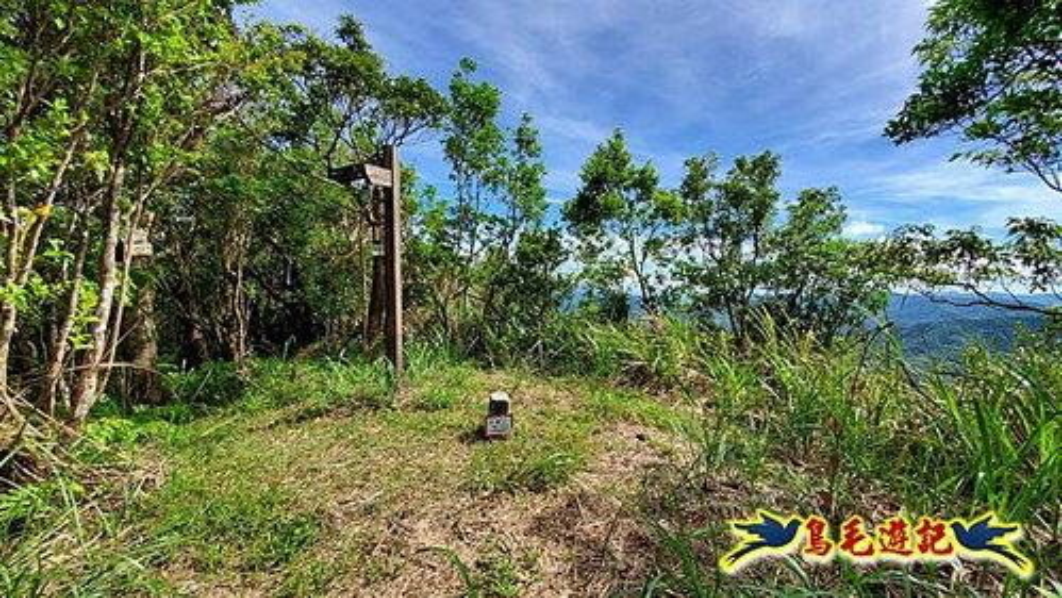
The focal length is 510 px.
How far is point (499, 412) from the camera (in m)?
3.057
